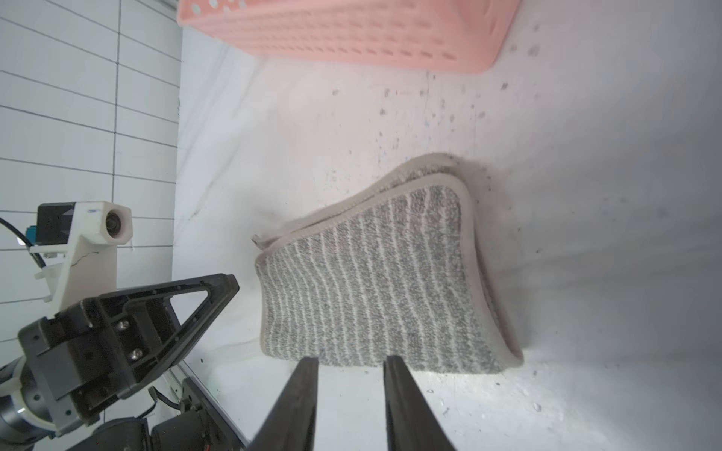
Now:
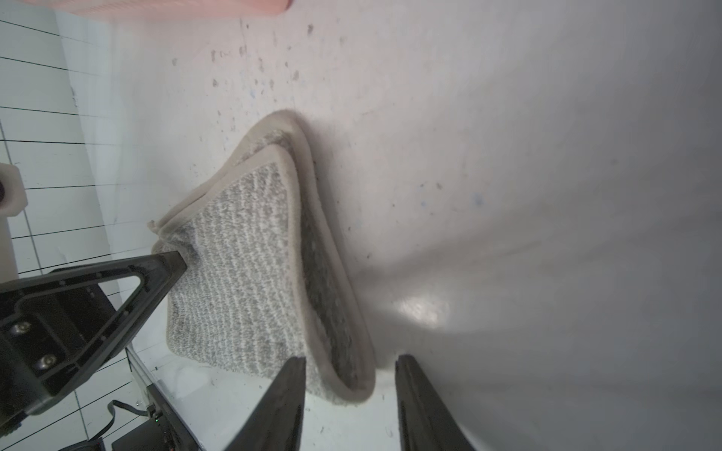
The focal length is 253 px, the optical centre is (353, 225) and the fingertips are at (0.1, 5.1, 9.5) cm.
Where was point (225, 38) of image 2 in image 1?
[405, 83]
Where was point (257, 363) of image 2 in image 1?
[387, 351]
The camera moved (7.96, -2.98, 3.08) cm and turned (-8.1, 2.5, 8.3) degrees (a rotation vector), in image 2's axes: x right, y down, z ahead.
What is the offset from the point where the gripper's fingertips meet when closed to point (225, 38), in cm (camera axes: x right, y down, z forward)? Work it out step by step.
Same point in image 1: (405, 83)
Lens distortion: small
With the camera's turn undone = (405, 83) rotated by (8.1, -2.5, -8.3) degrees = (373, 27)
Shift in x = 373 - 225 = 148 px
Pixels from centre = 373 - 353 = 20 px
Depth = (focal length × move right - pixels from centre × move ahead) / shift = (253 × 7.96 - 20 × 3.08) / 148 = (2013.88 - 61.6) / 148 = 1952.28 / 148 = 13.2 cm
Right of the camera ≈ -6.7 cm
Down from the camera ≈ -9.1 cm
From the fingertips = (right, down, depth) - fingertips = (-6.7, -9.1, 13.2) - (0.1, 5.1, 9.5) = (-6.8, -14.2, 3.7) cm
Is that point where the fingertips would close? no
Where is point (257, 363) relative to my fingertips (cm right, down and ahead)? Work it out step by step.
Same point in image 1: (387, 351)
Lens distortion: small
With the camera's turn undone = (387, 351) rotated by (8.1, -2.5, -8.3) degrees = (388, 304)
Shift in x = 388 - 257 = 131 px
Pixels from centre = 388 - 353 = 35 px
Depth = (focal length × move right - pixels from centre × move ahead) / shift = (253 × 7.96 - 35 × 3.08) / 131 = (2013.88 - 107.8) / 131 = 1906.08 / 131 = 14.6 cm
Right of the camera ≈ -5.5 cm
Down from the camera ≈ 7.5 cm
From the fingertips = (right, down, depth) - fingertips = (-5.5, 7.5, 14.6) - (0.1, 5.1, 9.5) = (-5.6, 2.4, 5.1) cm
Is that point where the fingertips would close? no
